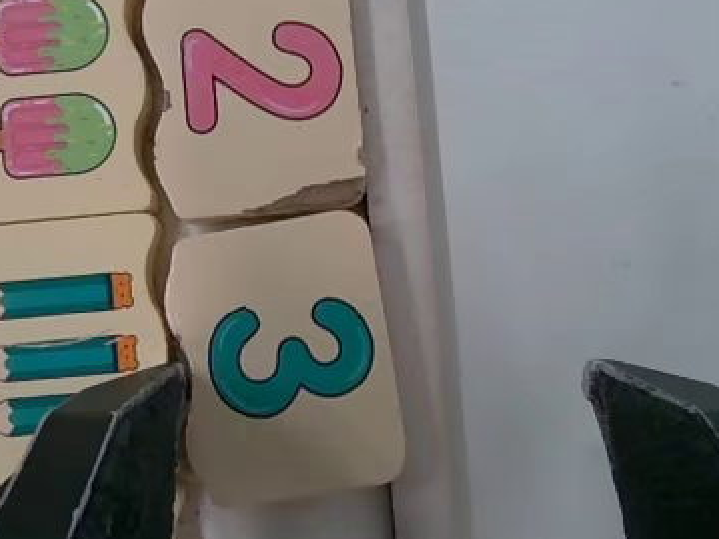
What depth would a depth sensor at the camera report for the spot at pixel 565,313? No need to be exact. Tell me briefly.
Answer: 0.11 metres.
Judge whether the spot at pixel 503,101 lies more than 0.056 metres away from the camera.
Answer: yep
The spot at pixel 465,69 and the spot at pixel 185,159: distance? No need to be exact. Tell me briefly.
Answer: Roughly 0.04 metres in a straight line.
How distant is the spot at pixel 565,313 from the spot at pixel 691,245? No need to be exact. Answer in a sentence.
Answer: That's roughly 0.02 metres.
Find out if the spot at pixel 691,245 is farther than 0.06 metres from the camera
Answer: yep
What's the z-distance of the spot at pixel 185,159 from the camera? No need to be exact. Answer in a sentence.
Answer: Its depth is about 0.10 metres.
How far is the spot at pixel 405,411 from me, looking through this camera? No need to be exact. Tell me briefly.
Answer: Around 0.10 metres.
